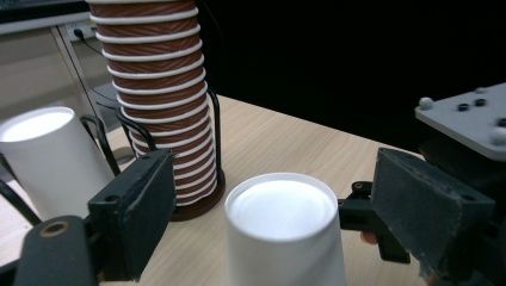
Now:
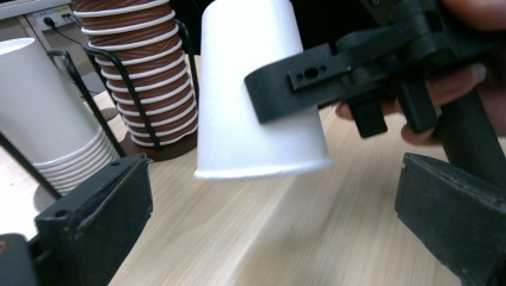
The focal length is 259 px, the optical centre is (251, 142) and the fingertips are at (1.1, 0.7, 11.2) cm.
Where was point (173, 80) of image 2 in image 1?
[198, 149]
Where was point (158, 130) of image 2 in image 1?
[177, 193]
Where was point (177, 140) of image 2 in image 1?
[193, 202]
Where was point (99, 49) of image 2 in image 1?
[131, 121]
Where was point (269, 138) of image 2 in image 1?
out of view
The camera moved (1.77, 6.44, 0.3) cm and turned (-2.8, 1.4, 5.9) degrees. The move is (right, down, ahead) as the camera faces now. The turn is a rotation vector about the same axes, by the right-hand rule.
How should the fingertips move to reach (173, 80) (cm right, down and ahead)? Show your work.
Same point in image 1: (198, 149)
Lens distortion: small
Corrected for the turn = (198, 149) rotated by (2.8, -1.4, -5.9) degrees = (192, 142)
Shift in y = 142 - 80 = 62 px
Pixels from centre = 142 - 142 = 0 px
Depth = (focal length * move down - pixels from centre * move ahead) / shift = (259 * 6.44 - 0 * 0.3) / 62 = (1667.96 - 0) / 62 = 1667.96 / 62 = 26.9 cm
Right of the camera = (x - centre x) * depth / focal length = (173 - 251) * 26.9 / 259 = -8.1 cm
Down from the camera = (y - centre y) * depth / focal length = (80 - 142) * 26.9 / 259 = -6.4 cm
From the fingertips = (right, down, depth) - fingertips = (-8.1, -6.4, 26.9) - (1.1, 0.7, 11.2) = (-9.2, -7.1, 15.7) cm
Between the fingers? no
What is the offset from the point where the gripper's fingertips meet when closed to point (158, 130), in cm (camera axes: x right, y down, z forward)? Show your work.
Same point in image 1: (177, 193)
Lens distortion: small
Corrected for the turn = (177, 193) rotated by (2.8, -1.4, -5.9) degrees = (176, 188)
Shift in y = 188 - 130 = 58 px
Pixels from centre = 188 - 142 = 46 px
Depth = (focal length * move down - pixels from centre * move ahead) / shift = (259 * 6.44 - 46 * 0.3) / 58 = (1667.96 - 13.8) / 58 = 1654.16 / 58 = 28.5 cm
Right of the camera = (x - centre x) * depth / focal length = (158 - 251) * 28.5 / 259 = -10.2 cm
Down from the camera = (y - centre y) * depth / focal length = (130 - 142) * 28.5 / 259 = -1.3 cm
From the fingertips = (right, down, depth) - fingertips = (-10.2, -1.3, 28.5) - (1.1, 0.7, 11.2) = (-11.3, -2.0, 17.3) cm
Between the fingers? no
